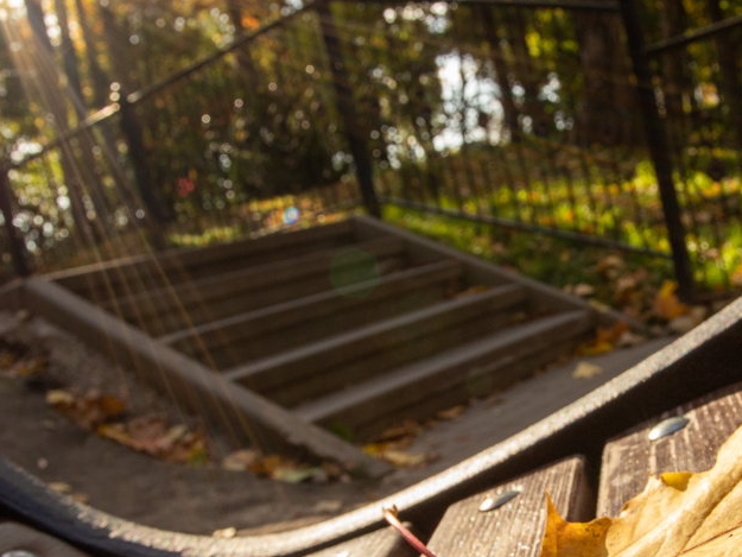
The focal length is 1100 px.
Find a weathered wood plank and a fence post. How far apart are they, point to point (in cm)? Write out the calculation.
Weathered wood plank: pixel (191, 380), depth ≈ 314.1 cm
Fence post: pixel (653, 131), depth ≈ 362.0 cm
Difference across the image ≈ 161.1 cm
Depth difference = 362.0 − 314.1 = 47.9 cm
Straight-line distance = √(difference across the image² + depth difference²) = √(161.1² + 47.9²) = 168.1 cm
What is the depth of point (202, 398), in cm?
312.8
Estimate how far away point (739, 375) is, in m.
1.167
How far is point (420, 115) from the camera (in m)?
4.694
